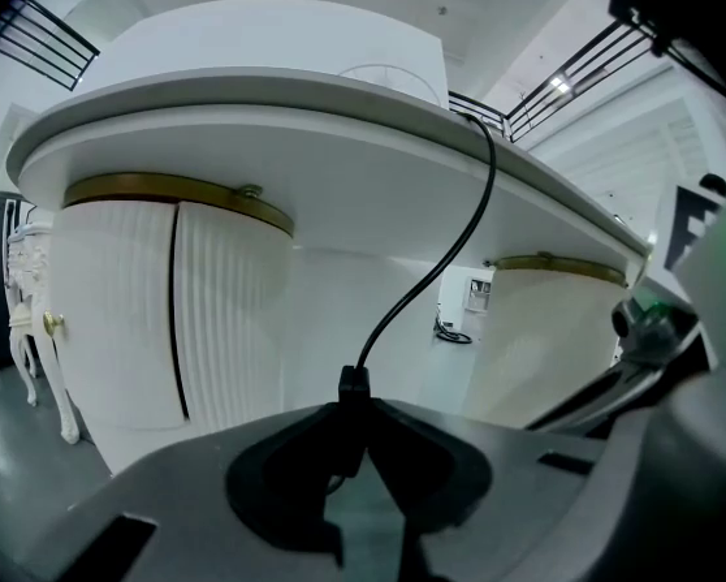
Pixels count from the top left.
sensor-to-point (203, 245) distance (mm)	151
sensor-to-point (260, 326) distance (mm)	231
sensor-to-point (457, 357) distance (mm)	1991
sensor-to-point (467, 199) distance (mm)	158
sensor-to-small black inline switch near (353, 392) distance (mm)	91
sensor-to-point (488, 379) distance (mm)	333
